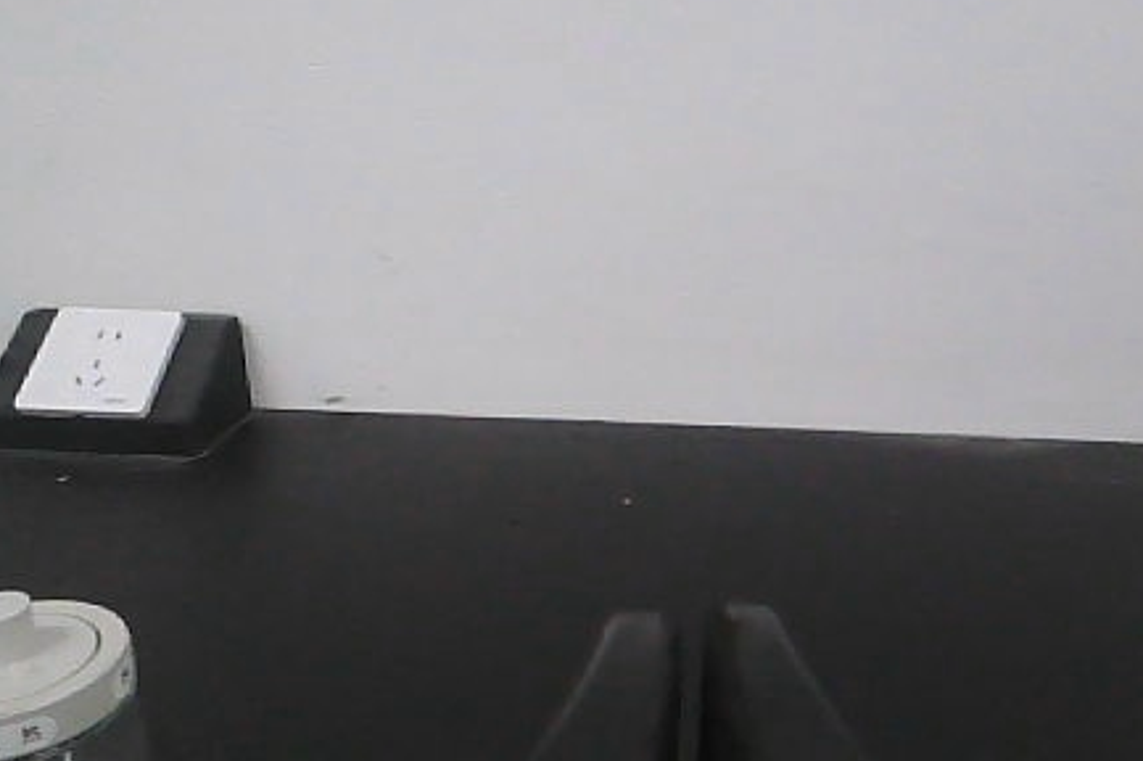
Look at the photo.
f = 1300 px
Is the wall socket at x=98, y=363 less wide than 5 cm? nope
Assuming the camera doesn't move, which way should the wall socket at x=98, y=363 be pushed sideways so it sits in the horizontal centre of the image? right
